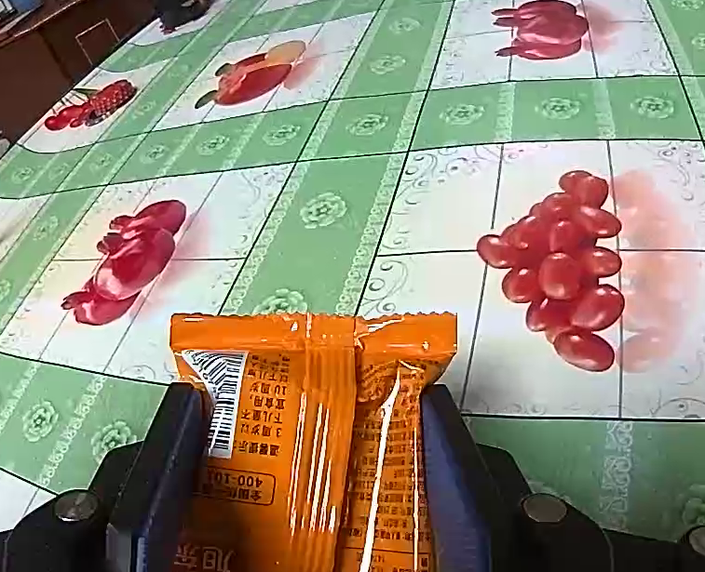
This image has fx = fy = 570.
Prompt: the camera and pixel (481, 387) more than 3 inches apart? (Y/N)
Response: Y

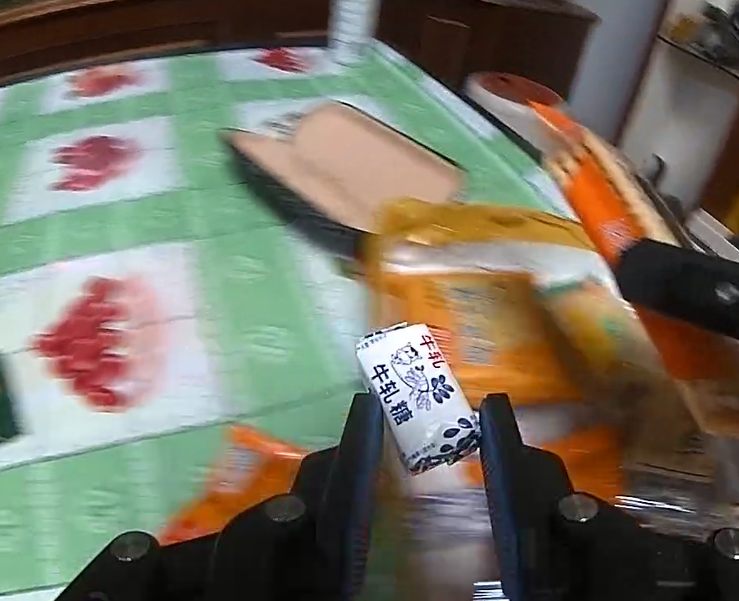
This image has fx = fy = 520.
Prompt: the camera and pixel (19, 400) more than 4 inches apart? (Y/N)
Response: Y

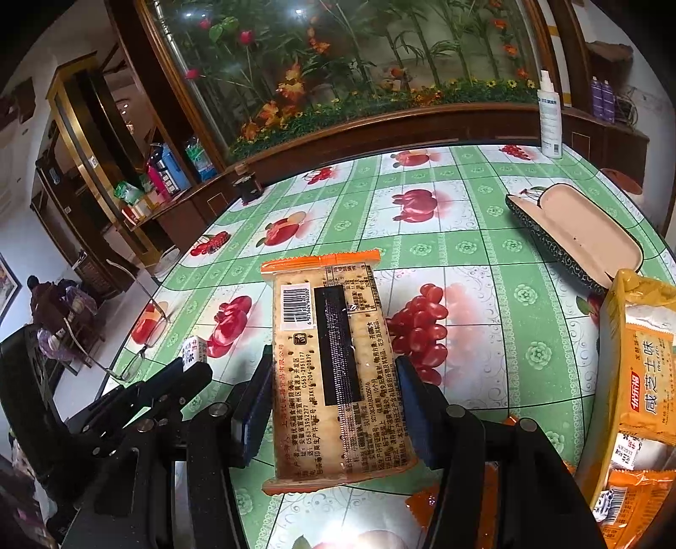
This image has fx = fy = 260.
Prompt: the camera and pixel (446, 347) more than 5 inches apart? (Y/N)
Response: Y

